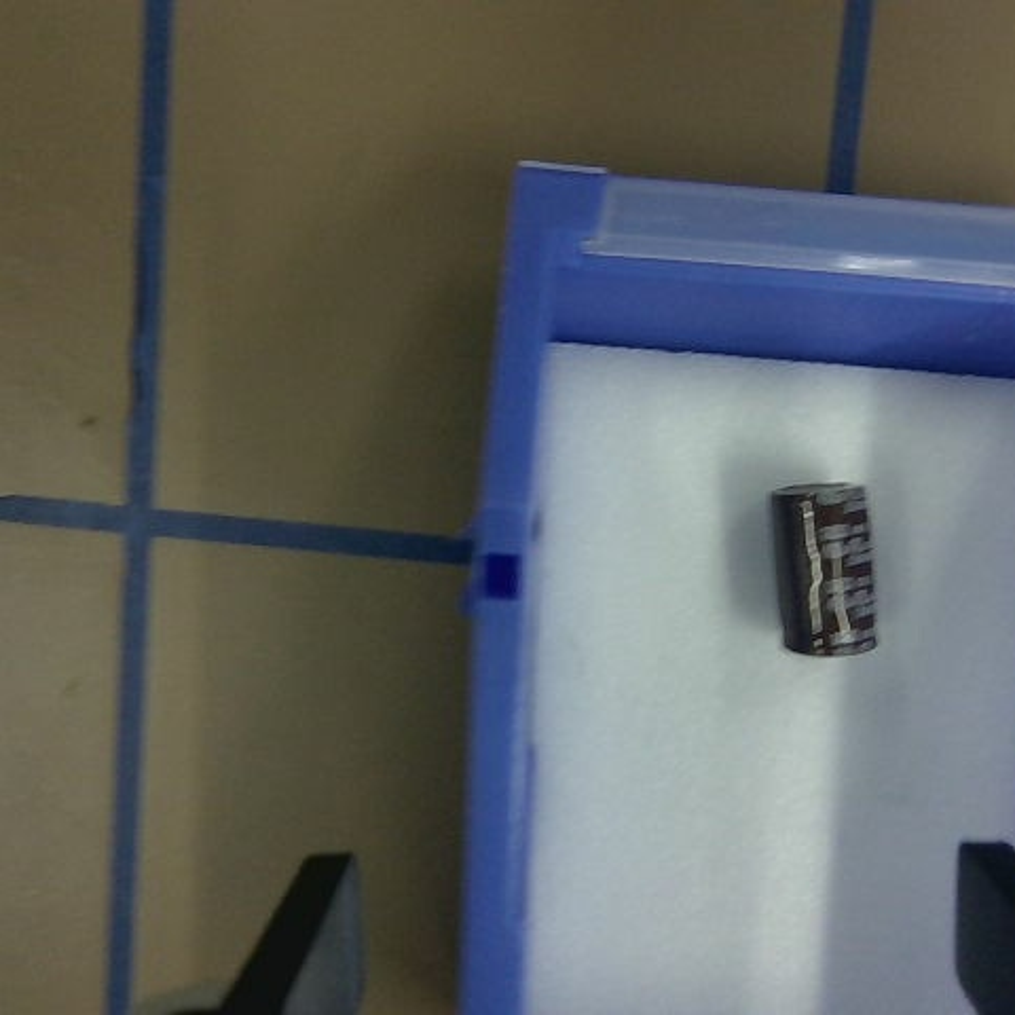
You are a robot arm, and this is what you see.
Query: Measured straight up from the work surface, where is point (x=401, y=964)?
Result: 0.0 cm.
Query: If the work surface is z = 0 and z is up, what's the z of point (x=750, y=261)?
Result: 6.3 cm.
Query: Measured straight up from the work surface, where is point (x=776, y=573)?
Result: 2.1 cm.
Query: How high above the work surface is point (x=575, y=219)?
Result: 6.0 cm.
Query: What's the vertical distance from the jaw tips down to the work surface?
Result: 18.2 cm.
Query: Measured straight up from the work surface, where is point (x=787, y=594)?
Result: 2.6 cm.
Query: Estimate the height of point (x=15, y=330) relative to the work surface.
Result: 0.0 cm.
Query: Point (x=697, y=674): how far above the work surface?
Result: 1.6 cm.
